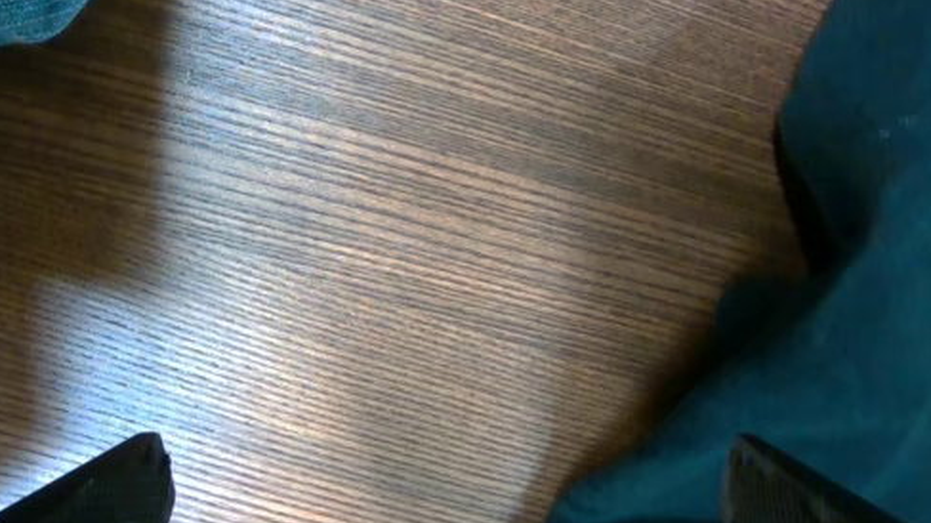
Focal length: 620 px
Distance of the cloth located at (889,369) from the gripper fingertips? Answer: 14.6cm
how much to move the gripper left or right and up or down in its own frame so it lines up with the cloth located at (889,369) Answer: 12.4cm to the right, 3.5cm down
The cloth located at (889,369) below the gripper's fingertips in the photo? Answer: no
